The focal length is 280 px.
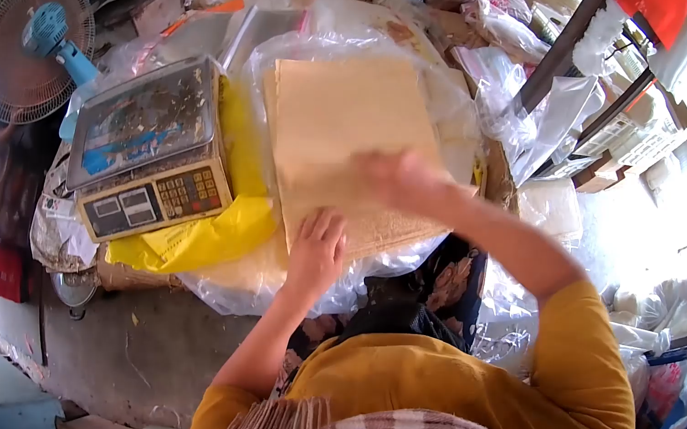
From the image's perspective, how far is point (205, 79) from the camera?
1.421 feet

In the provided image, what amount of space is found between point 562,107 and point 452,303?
430mm

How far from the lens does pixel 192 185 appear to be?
0.417 metres

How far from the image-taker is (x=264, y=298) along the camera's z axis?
0.438m

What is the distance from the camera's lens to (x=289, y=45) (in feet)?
1.706

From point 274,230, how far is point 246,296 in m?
0.125

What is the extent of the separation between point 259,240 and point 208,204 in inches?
4.25

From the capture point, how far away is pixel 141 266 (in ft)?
1.311

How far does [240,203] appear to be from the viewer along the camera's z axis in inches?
16.84

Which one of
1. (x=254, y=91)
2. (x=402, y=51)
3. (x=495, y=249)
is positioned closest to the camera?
(x=495, y=249)

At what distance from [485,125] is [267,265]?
0.488m

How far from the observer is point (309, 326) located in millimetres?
502

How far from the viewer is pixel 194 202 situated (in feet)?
1.416

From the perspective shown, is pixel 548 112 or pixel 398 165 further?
pixel 548 112

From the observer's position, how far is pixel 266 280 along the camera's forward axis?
454 millimetres

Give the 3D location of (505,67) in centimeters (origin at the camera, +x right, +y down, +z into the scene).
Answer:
(42.9, -36.7, 56.5)

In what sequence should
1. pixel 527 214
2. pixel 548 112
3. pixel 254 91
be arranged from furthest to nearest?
pixel 527 214 → pixel 254 91 → pixel 548 112

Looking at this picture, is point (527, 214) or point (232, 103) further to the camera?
point (527, 214)

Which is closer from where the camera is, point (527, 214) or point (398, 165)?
point (398, 165)

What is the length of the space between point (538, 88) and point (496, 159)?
0.558 ft

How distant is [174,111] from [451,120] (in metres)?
0.539

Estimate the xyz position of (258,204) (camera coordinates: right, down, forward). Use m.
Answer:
(-0.136, -0.015, 0.439)

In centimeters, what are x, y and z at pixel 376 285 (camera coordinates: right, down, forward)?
(12.0, 25.5, 98.5)
